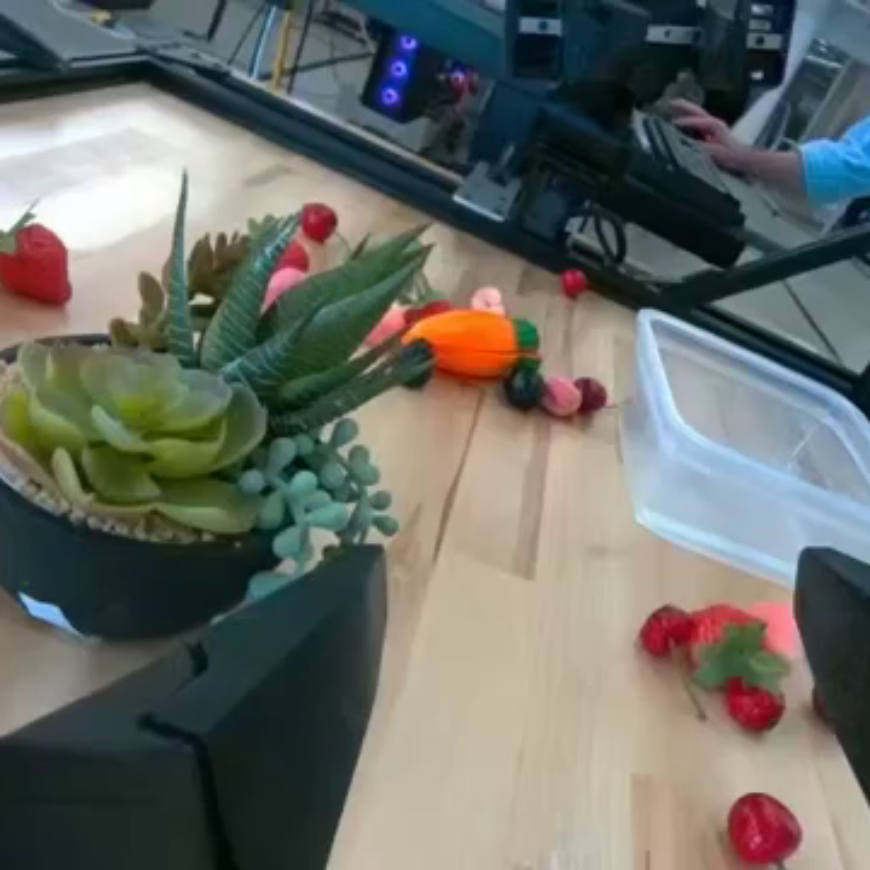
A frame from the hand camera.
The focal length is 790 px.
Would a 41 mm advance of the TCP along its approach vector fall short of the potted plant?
Yes
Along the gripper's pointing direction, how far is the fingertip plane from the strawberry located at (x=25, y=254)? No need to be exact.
About 239 mm
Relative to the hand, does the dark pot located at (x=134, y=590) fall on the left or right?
Left
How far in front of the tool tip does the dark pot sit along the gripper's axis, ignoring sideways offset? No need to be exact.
About 67 mm
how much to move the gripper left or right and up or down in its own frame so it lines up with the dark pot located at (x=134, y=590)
Left: 104 mm / down: 42 mm
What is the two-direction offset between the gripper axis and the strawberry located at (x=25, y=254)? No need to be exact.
Left: 222 mm / up: 18 mm
